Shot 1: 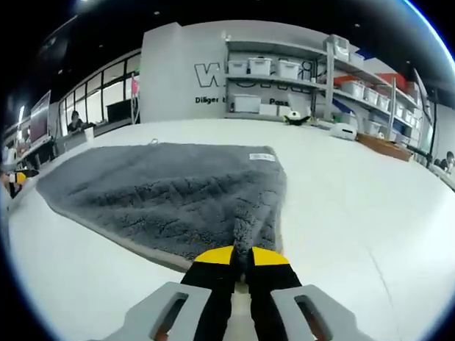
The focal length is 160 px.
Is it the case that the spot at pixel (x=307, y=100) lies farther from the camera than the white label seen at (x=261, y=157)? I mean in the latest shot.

yes

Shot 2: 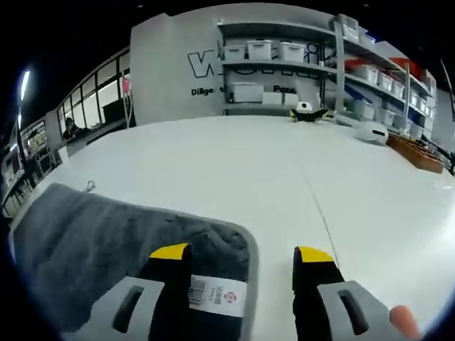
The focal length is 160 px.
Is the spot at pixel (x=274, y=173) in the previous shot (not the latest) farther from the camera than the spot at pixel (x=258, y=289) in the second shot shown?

yes

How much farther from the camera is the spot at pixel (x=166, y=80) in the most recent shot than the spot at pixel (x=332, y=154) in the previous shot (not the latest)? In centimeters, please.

176.6 cm

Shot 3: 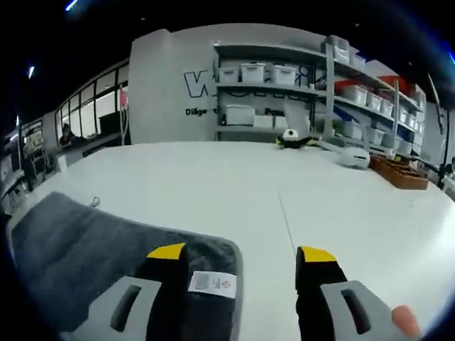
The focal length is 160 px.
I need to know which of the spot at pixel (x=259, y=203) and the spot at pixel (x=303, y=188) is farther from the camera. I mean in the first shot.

the spot at pixel (x=303, y=188)

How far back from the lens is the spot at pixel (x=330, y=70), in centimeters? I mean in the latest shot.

roughly 132.3 cm

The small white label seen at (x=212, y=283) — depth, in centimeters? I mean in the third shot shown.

roughly 13.6 cm

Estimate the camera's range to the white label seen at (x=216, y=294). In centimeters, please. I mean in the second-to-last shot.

roughly 8.7 cm

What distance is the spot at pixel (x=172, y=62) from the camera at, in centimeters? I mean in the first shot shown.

roughly 219.1 cm

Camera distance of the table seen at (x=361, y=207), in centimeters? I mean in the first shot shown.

roughly 16.1 cm

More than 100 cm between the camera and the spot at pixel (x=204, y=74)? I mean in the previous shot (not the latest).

yes

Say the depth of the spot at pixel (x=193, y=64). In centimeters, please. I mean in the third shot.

roughly 208.2 cm

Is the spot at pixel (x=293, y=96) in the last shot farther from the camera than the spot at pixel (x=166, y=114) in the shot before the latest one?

no

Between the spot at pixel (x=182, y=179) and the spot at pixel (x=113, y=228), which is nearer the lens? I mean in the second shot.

the spot at pixel (x=113, y=228)

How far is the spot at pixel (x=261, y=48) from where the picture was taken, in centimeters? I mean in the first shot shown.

roughly 177.4 cm

